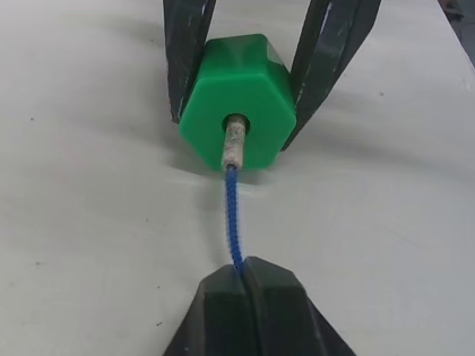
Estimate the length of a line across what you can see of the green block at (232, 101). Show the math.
True size ≈ 2.6 cm
Edge pixels: (188, 101), (292, 101)
Size in the image = 292 − 188 = 104 px
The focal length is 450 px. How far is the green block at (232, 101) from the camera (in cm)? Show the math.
Distance = focal length × true size ÷ size in the image = 450 × 2.6 ÷ 104 = 11.2 cm
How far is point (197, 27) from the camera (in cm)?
11.2
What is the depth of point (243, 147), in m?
0.117
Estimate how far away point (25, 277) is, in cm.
9.9
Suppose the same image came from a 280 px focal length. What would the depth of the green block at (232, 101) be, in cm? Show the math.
Distance = focal length × true size ÷ size in the image = 280 × 2.6 ÷ 104 = 7.0 cm
